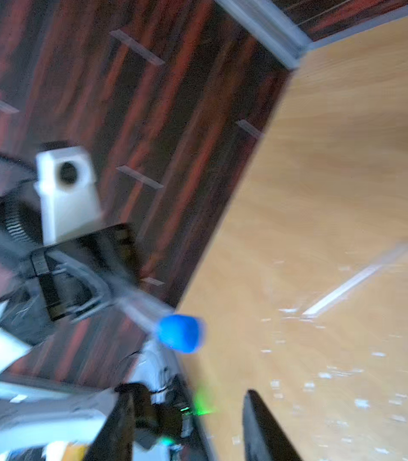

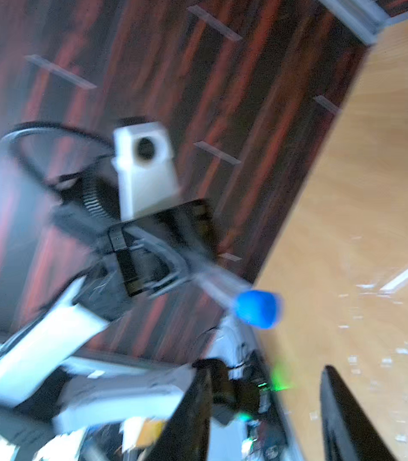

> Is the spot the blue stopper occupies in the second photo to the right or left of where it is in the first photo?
right
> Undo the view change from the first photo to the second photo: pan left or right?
right
